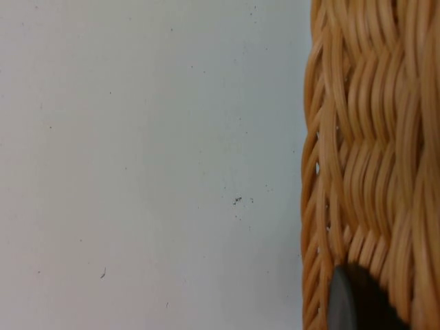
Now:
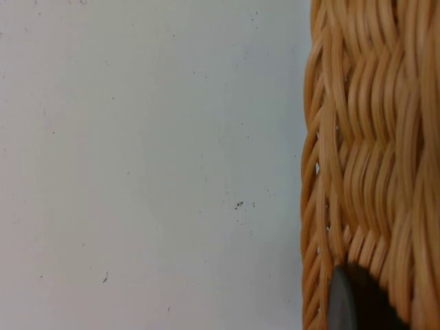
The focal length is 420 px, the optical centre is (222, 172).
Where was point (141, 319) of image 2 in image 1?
[140, 315]
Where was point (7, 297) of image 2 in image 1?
[5, 293]
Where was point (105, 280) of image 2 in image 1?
[103, 275]
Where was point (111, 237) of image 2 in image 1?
[109, 233]
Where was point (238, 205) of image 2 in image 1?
[236, 201]
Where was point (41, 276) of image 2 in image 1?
[39, 272]
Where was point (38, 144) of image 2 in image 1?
[36, 140]
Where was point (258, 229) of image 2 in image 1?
[257, 225]
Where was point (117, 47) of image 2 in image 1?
[115, 42]
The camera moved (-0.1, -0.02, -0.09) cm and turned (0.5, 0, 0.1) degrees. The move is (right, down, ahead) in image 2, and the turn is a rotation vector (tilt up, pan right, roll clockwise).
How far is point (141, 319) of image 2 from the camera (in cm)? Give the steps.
In image 1: (140, 315)
Lens distortion: small
Without the rotation = (140, 315) rotated by (-0.5, 0, -0.1) degrees = (140, 319)
Disparity in x = 140 - 141 = -1 px, too small to triangulate
Depth ≈ 25.3 cm
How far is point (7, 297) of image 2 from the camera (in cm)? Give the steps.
In image 1: (5, 293)
Lens distortion: small
Without the rotation = (5, 293) rotated by (-0.5, 0, -0.1) degrees = (5, 297)
Disparity in x = 5 - 7 = -2 px, too small to triangulate
Depth ≈ 21.1 cm
